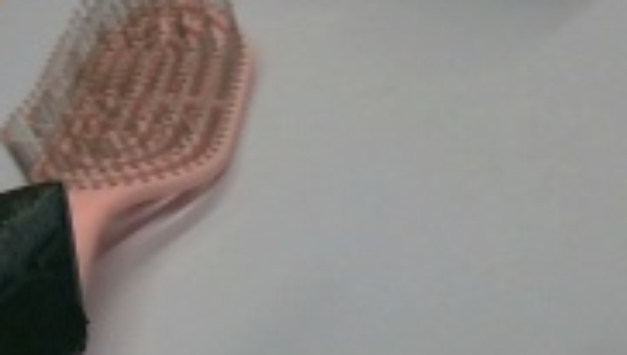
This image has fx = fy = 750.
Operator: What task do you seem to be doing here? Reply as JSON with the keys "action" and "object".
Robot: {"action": "gripping or reaching for", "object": "hairbrush"}
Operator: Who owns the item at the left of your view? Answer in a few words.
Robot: Can't tell from the photo.
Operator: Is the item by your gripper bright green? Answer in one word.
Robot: Pink
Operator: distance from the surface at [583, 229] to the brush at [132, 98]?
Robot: Around 6.5 in.
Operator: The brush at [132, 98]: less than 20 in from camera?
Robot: yes
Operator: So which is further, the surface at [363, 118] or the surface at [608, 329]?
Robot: Probably the surface at [363, 118].
